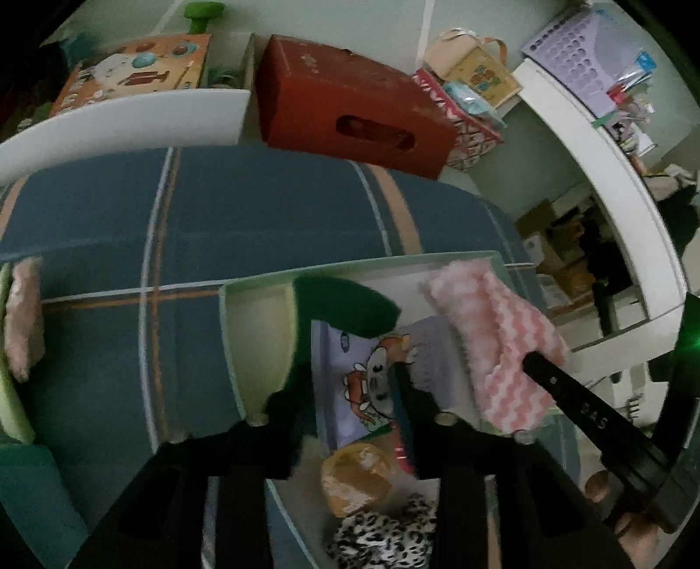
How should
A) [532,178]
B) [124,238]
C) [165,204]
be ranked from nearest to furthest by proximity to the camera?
[124,238]
[165,204]
[532,178]

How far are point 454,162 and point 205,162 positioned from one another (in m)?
0.57

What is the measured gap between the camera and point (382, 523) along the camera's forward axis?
123 millimetres

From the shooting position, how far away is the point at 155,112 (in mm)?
168

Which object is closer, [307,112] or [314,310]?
[314,310]

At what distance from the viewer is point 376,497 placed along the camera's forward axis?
0.457 feet

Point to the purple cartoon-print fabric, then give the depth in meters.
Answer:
[350, 385], 0.119 meters

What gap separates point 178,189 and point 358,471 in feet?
0.81

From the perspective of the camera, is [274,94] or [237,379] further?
[274,94]

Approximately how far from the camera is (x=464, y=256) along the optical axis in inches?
10.17

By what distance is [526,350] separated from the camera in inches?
6.87

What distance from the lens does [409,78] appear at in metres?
0.45

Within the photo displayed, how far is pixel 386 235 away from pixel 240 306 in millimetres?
155

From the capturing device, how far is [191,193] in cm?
18.1

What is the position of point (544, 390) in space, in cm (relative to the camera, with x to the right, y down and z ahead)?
(15.0, 6.8, 15.7)

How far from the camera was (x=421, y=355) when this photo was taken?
145 mm

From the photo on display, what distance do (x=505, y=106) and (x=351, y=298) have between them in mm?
722

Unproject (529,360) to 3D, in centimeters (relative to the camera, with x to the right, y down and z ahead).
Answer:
(13.7, 4.5, 16.7)
